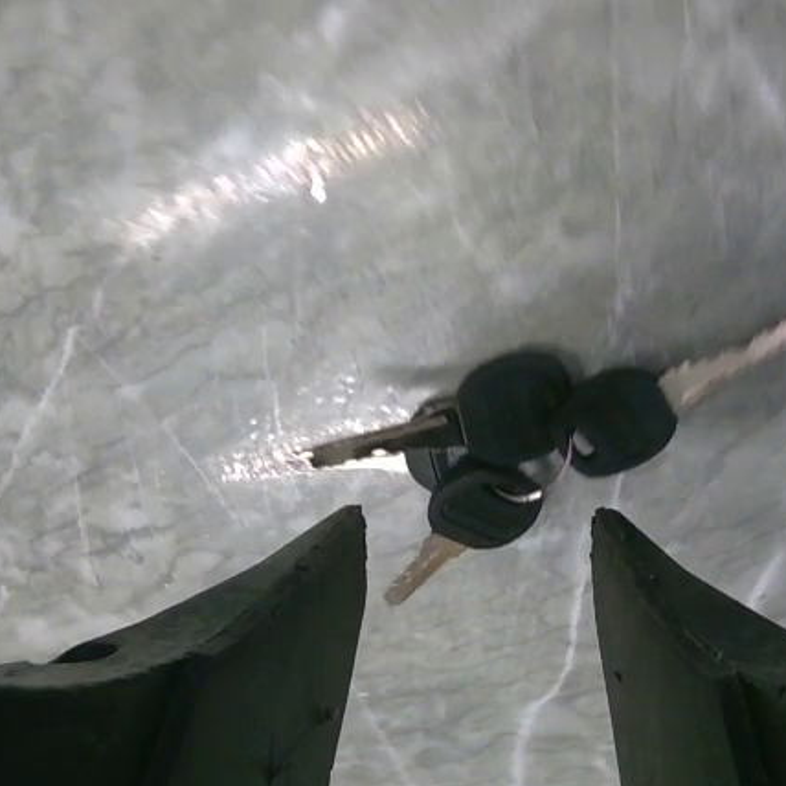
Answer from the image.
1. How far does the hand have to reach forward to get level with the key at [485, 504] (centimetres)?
2.1
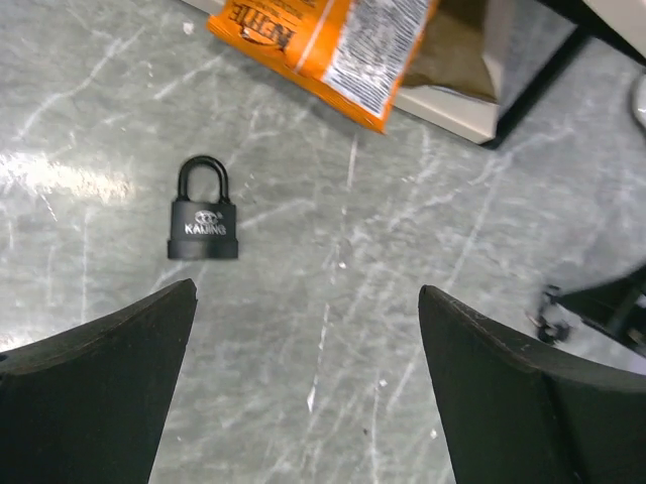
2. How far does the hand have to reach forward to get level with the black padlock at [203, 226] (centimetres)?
13.3
